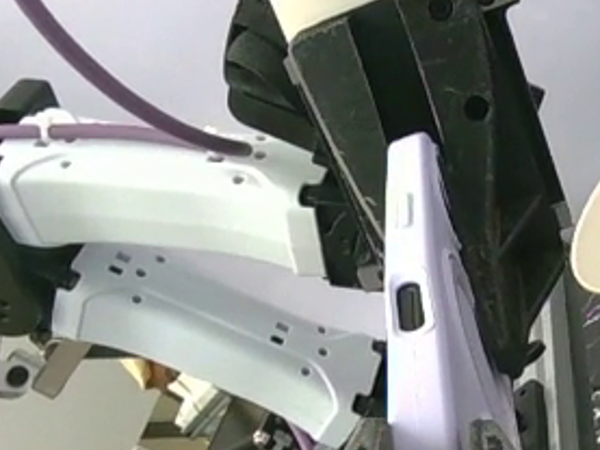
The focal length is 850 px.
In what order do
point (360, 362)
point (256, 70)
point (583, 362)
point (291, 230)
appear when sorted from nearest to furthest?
1. point (256, 70)
2. point (291, 230)
3. point (360, 362)
4. point (583, 362)

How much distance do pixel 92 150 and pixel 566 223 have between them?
0.267m

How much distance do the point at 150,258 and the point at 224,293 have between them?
0.159 feet

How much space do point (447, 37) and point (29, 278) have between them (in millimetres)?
325

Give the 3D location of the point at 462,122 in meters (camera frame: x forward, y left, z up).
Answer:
(0.252, -0.048, 0.030)

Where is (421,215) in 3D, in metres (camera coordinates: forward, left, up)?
(0.206, -0.030, 0.002)

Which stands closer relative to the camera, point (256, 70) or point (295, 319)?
point (256, 70)

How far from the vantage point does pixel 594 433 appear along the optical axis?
0.550 metres

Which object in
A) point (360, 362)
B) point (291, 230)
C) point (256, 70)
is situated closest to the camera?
point (256, 70)

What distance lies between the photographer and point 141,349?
1.751 feet

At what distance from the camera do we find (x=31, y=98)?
19.71 inches

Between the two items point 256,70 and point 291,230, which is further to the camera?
point 291,230

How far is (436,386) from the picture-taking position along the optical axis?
0.485 feet

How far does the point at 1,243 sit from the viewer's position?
484mm

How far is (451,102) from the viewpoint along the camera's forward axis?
255 mm

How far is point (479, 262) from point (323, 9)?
0.335 ft

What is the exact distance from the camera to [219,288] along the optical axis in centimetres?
54.6

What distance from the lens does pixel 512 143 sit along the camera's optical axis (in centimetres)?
27.2

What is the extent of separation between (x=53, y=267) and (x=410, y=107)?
0.303 m

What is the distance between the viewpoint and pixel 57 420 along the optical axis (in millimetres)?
2569

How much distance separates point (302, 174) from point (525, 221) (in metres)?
0.173

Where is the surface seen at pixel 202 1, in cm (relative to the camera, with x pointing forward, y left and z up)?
(76.3, 7.8, 18.7)

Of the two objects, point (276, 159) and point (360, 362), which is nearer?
point (276, 159)
